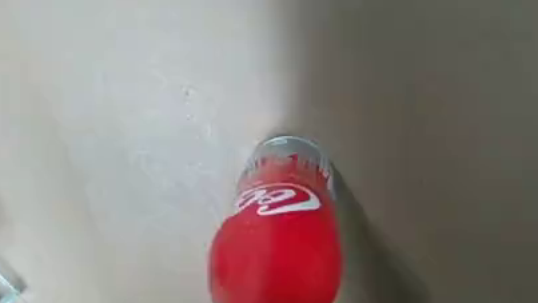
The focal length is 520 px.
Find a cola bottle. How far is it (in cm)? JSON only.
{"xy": [273, 267], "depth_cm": 16.2}
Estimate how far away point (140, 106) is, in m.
0.292
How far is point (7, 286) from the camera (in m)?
0.345
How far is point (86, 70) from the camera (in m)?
0.287
